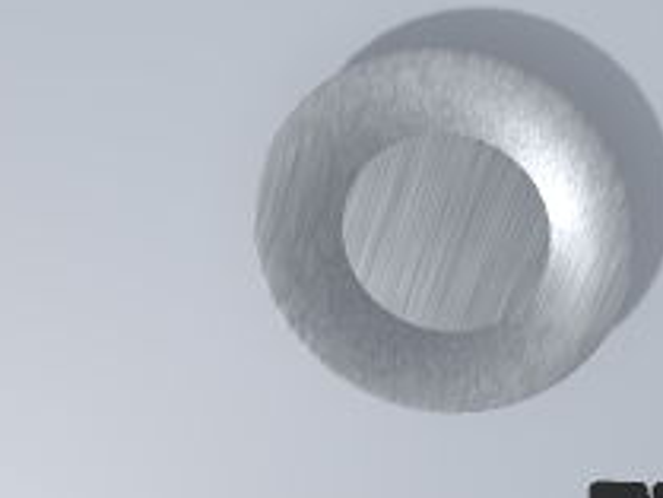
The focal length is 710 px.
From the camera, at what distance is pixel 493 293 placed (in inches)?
12.57

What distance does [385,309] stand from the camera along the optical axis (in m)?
0.339

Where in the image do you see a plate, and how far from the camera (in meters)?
(442,229), 0.316 meters

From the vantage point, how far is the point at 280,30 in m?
0.312

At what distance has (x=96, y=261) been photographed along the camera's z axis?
381 mm

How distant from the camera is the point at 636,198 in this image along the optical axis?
287 mm

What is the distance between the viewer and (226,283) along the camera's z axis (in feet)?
1.194
